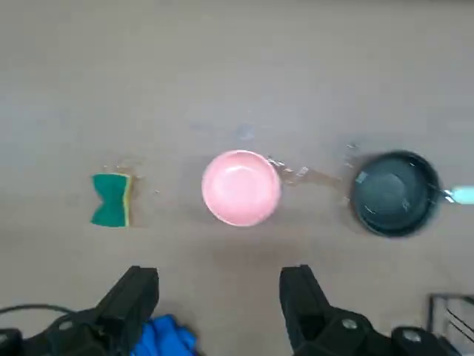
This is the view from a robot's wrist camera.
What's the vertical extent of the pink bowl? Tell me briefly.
It stands 4.0 cm high.
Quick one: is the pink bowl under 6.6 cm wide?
No.
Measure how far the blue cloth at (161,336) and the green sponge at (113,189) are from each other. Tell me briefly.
About 30.6 cm apart.
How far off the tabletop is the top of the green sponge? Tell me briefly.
It reaches 2.2 cm.
